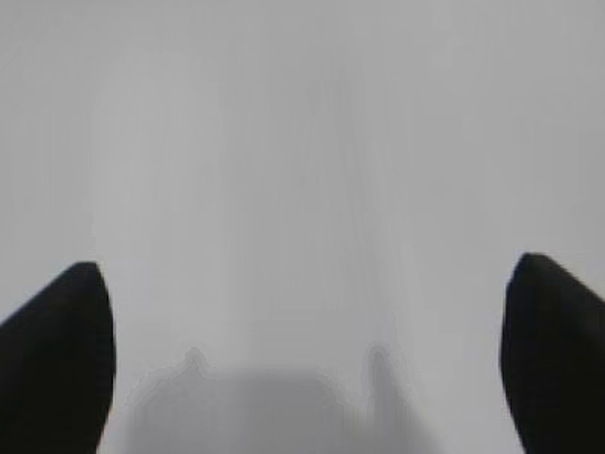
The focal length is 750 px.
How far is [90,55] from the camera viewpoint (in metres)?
0.292

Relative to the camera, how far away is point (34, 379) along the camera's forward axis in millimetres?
93

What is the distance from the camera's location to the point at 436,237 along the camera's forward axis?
0.249 metres

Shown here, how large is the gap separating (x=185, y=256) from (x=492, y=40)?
14.6cm

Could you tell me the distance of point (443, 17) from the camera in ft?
0.972

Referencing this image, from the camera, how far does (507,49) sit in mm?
287

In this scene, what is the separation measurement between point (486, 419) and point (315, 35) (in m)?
0.158

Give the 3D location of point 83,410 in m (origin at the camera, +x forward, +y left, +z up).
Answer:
(0.110, 0.031, -0.026)

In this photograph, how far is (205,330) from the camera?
9.31 inches

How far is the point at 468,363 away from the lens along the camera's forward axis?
22.9 centimetres

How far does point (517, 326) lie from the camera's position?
11.4cm

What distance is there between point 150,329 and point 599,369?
17.1 centimetres

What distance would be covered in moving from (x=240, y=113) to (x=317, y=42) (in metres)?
0.046

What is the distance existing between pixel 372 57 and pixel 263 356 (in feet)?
0.411

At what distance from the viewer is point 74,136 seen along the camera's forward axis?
0.897 ft

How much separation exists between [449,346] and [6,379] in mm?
165

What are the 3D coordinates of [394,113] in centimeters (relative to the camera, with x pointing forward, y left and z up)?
(27.4, -3.4, 4.2)

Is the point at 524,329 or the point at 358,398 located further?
the point at 358,398

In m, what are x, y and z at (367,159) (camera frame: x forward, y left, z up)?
(0.265, -0.023, 0.024)

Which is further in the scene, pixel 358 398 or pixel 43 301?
pixel 358 398

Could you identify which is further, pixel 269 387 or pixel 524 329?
pixel 269 387
